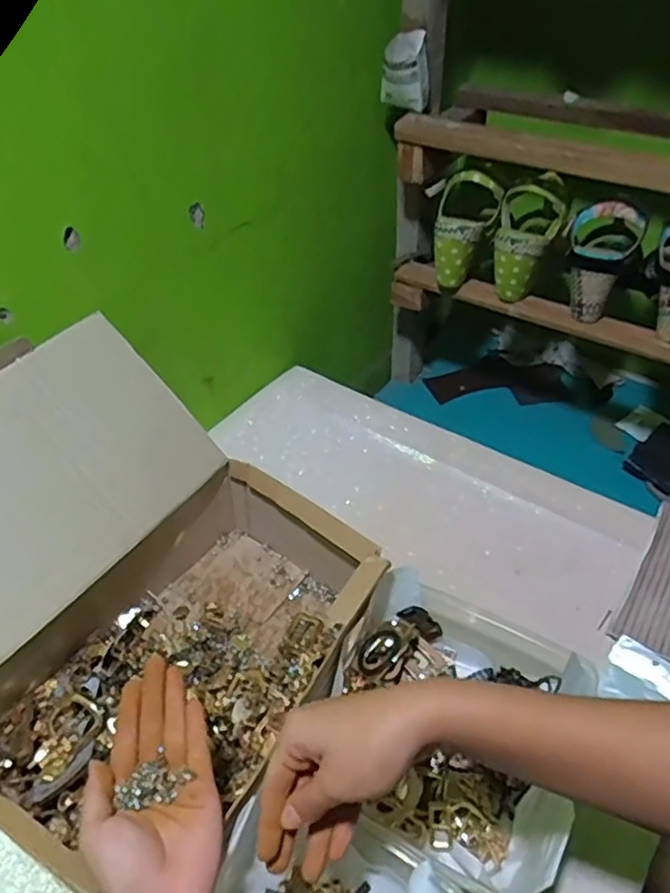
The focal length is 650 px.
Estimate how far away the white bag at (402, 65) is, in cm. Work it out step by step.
Opposite edges: (409, 30), (405, 110)
Actual span ≈ 9.8 cm
Span in pixels = √((409 − 405)² + (110 − 30)²) = 80 px
Distance = focal length × actual span ÷ span in pixels = 650 × 9.8 ÷ 80 = 79.6 cm
